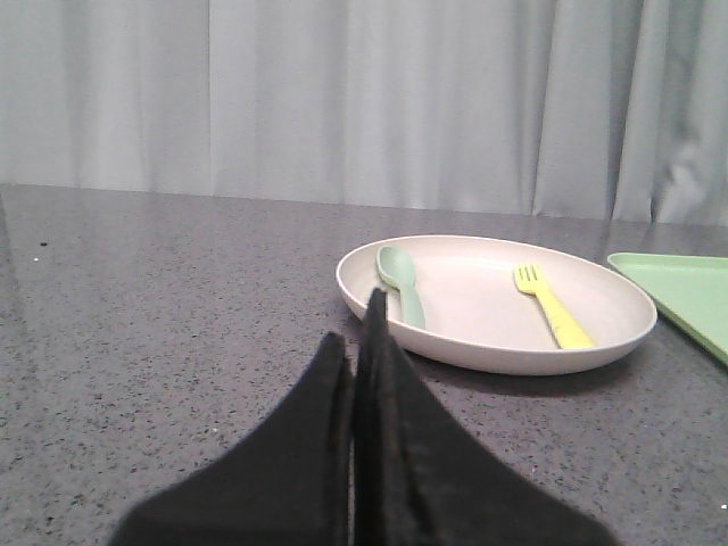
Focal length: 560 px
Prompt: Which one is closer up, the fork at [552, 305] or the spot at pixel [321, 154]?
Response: The fork at [552, 305]

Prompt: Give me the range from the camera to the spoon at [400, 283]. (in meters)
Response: 0.437 meters

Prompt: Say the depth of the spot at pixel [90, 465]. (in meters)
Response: 0.247 meters

